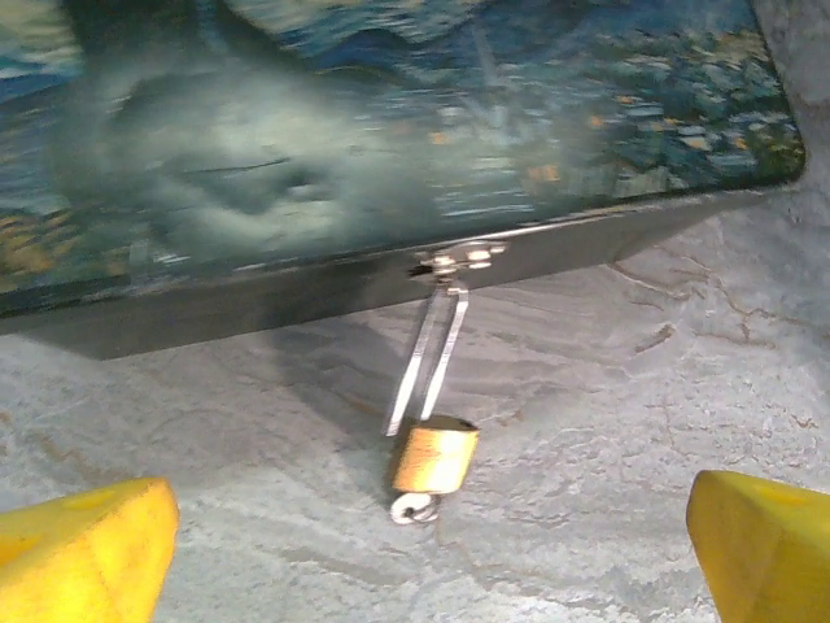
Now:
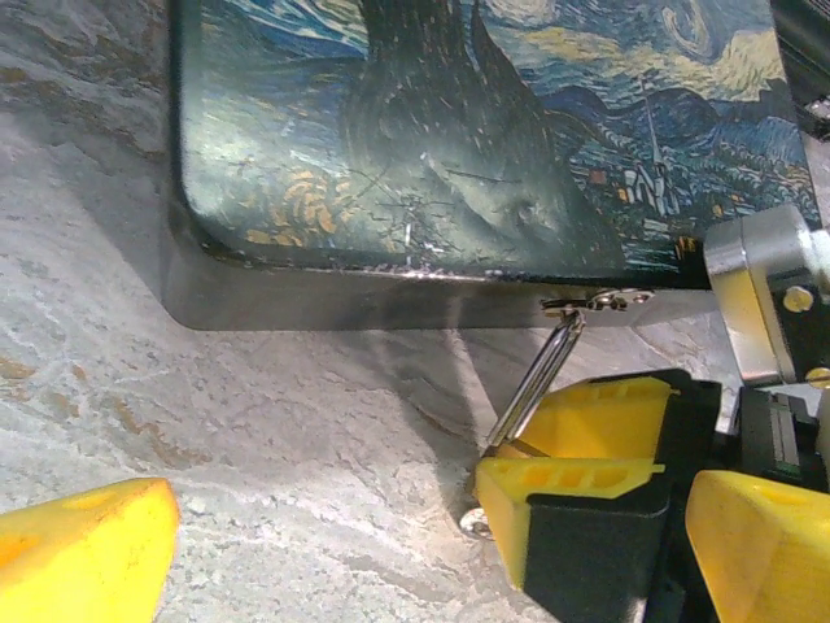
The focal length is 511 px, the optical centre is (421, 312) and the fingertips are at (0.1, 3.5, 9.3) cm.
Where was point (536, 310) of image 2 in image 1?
[411, 280]
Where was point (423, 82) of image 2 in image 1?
[150, 85]
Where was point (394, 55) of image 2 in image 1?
[114, 66]
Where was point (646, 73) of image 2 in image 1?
out of view
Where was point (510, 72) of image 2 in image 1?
[263, 42]
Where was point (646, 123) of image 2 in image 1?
[474, 46]
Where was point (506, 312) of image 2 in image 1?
[382, 288]
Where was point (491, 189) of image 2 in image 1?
[245, 178]
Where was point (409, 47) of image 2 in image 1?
[131, 52]
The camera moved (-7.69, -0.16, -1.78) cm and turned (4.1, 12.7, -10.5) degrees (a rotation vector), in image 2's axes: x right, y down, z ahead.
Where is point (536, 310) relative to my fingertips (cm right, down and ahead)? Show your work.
In image 1: (411, 280)
Lens distortion: small
With the camera's turn undone = (411, 280) rotated by (-4.1, -12.7, 10.5) degrees = (299, 304)
Shift in x = 299 − 536 = -237 px
Pixels from centre = 299 − 421 = -122 px
Depth = (focal length × move right − pixels from centre × move ahead) / shift = (511 × (-7.69) − (-122) × (-1.78)) / (-237) = (-3929.59 − 217.16) / (-237) = -4146.75 / (-237) = 17.5 cm
Right of the camera = (x − centre x) × depth / focal length = (536 − 421) × 17.5 / 511 = 3.9 cm
Down from the camera = (y − centre y) × depth / focal length = (310 − 312) × 17.5 / 511 = -0.1 cm
From the fingertips = (right, down, depth) − fingertips = (3.9, -0.1, 17.5) − (0.1, 3.5, 9.3) = (3.8, -3.6, 8.2) cm
Between the fingers? no
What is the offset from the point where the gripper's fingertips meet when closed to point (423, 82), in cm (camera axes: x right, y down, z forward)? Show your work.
In image 1: (150, 85)
Lens distortion: small
With the camera's turn undone = (150, 85) rotated by (-4.1, -12.7, 10.5) degrees = (49, 37)
Shift in x = 49 − 423 = -374 px
Pixels from centre = 49 − 421 = -372 px
Depth = (focal length × move right − pixels from centre × move ahead) / shift = (511 × (-7.69) − (-372) × (-1.78)) / (-374) = (-3929.59 − 662.16) / (-374) = -4591.75 / (-374) = 12.3 cm
Right of the camera = (x − centre x) × depth / focal length = (423 − 421) × 12.3 / 511 = 0.0 cm
Down from the camera = (y − centre y) × depth / focal length = (82 − 312) × 12.3 / 511 = -5.5 cm
From the fingertips = (right, down, depth) − fingertips = (0.0, -5.5, 12.3) − (0.1, 3.5, 9.3) = (-0.1, -9.0, 3.0) cm
Between the fingers? no
